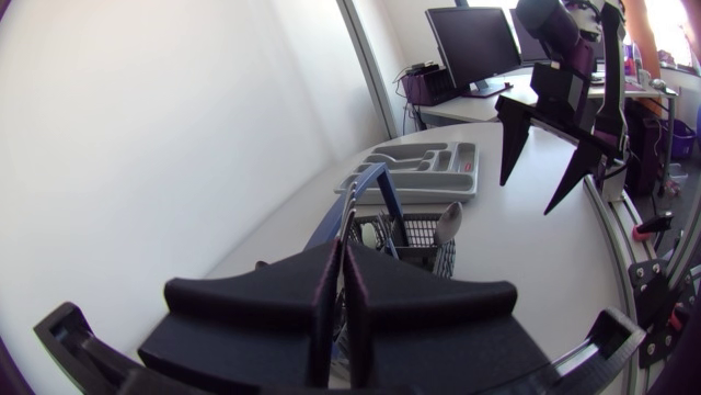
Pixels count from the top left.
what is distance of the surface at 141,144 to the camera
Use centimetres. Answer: It's roughly 47.7 centimetres from the lens.
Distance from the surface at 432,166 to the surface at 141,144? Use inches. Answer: Roughly 29.6 inches.
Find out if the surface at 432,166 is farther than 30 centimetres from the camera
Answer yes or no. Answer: Yes
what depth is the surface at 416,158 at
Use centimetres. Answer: I'd estimate 73.1 centimetres.
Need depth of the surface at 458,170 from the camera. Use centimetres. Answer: Depth: 61.5 centimetres.
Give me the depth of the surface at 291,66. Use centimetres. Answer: Maybe 92.8 centimetres.
